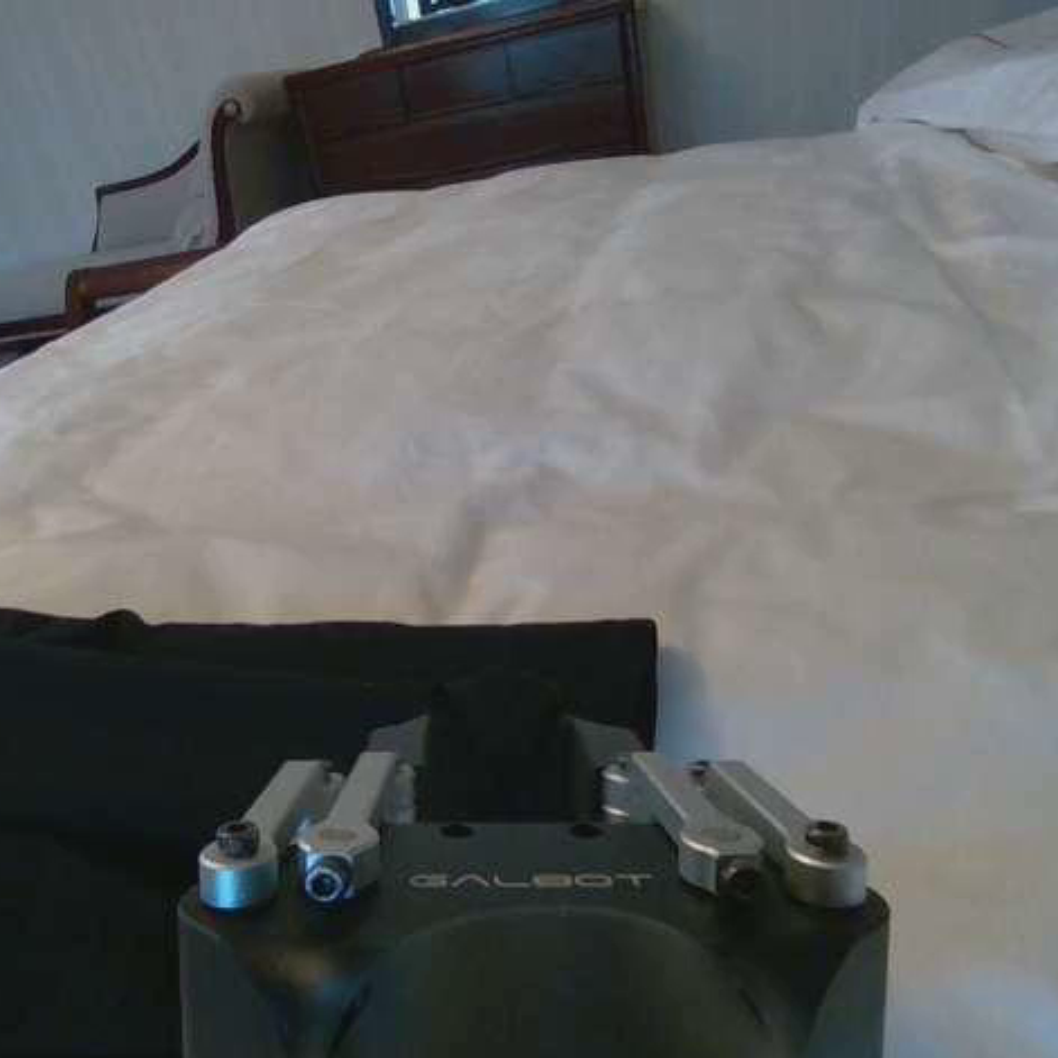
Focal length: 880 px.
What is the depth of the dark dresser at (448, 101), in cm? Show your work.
True size ≈ 111.6 cm
Edge pixels: (303, 125), (640, 71)
Apparent size = √((640 − 303)² + (125 − 71)²) = 341 px
Distance = focal length × true size ÷ apparent size = 880 × 111.6 ÷ 341 = 288.0 cm
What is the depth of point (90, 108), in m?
3.594
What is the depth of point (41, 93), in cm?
360.6
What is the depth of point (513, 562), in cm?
39.6
